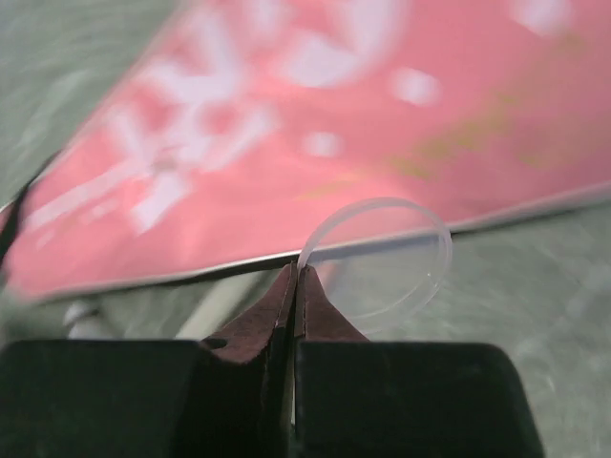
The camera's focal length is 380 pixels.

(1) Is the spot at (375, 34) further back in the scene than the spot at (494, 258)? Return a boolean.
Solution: False
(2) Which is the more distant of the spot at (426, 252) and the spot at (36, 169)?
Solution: The spot at (36, 169)
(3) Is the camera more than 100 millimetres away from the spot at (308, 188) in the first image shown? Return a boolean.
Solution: True
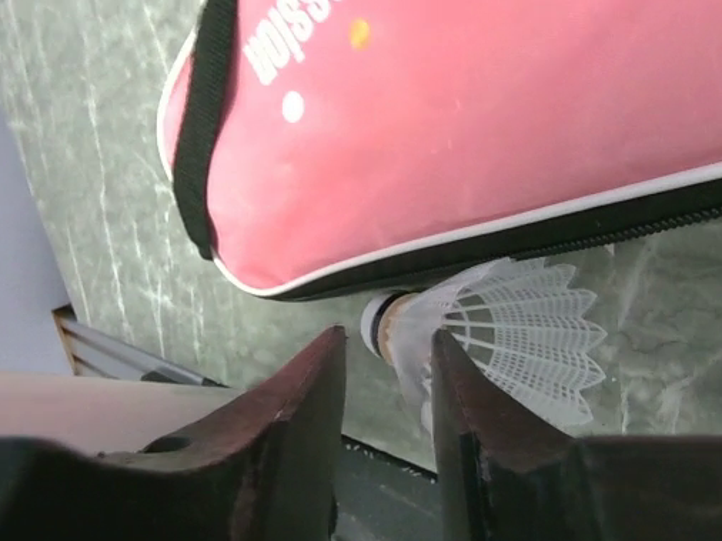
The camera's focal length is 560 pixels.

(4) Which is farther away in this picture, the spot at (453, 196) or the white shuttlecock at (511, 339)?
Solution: The white shuttlecock at (511, 339)
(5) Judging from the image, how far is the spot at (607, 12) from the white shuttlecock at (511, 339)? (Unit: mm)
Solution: 99 millimetres
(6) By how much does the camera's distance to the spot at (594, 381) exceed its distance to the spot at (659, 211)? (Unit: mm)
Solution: 52 millimetres
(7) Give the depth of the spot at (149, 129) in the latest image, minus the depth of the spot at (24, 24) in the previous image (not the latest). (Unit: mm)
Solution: -59 millimetres
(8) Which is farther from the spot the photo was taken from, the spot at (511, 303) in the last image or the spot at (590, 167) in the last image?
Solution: The spot at (511, 303) in the last image
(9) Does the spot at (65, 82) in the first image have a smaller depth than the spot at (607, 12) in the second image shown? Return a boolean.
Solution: False
